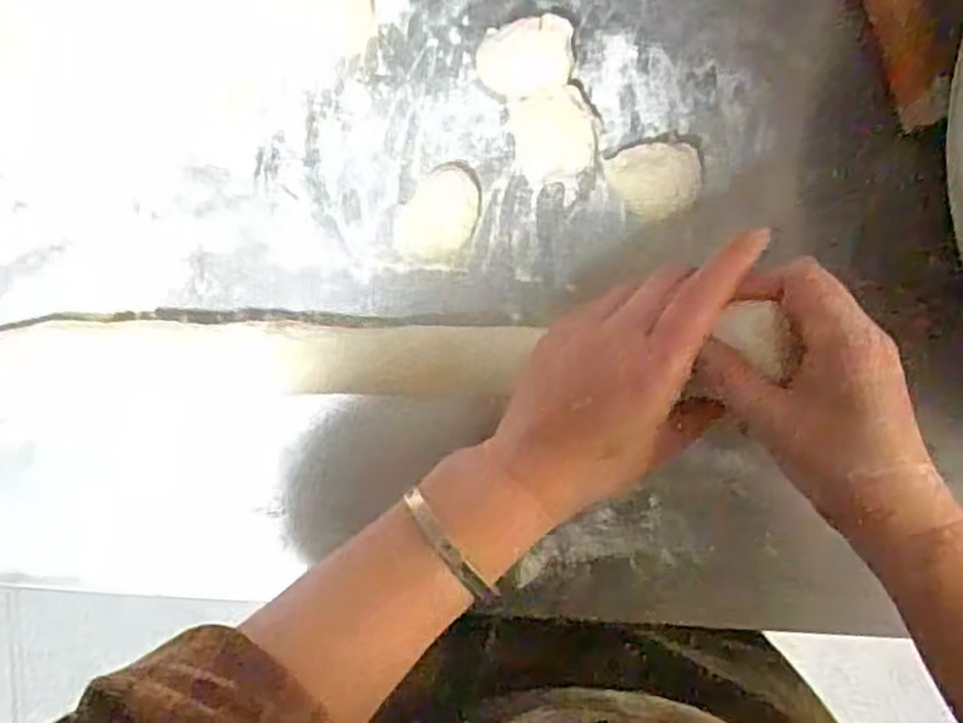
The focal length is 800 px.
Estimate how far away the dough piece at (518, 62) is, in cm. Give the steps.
Opposite edges: (475, 56), (573, 56)
True size ≈ 5.3 cm
Apparent size = 573 - 475 = 98 px
Depth = focal length * true size / apparent size = 800 * 5.3 / 98 = 43.3 cm
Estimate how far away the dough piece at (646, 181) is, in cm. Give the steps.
Opposite edges: (603, 178), (701, 178)
True size ≈ 5.3 cm
Apparent size = 701 - 603 = 98 px
Depth = focal length * true size / apparent size = 800 * 5.3 / 98 = 43.3 cm
